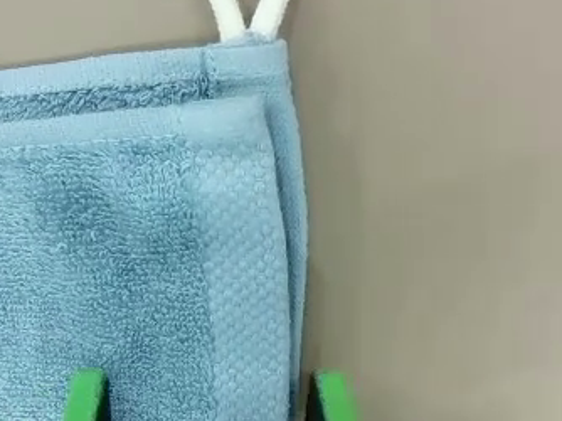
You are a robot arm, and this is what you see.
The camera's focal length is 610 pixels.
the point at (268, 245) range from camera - 14 cm.
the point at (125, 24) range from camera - 13 cm.
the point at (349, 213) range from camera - 15 cm.
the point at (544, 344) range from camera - 16 cm.
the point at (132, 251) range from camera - 14 cm.
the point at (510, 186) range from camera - 15 cm.
